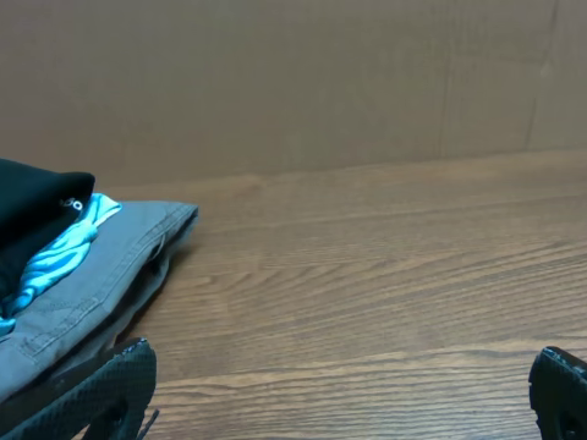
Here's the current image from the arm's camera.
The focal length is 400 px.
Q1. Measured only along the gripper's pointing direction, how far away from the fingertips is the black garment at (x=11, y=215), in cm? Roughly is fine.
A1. 19 cm.

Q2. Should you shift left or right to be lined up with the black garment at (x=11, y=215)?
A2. Left.

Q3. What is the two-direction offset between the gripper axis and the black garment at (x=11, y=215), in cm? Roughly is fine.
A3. Left 24 cm / down 5 cm.

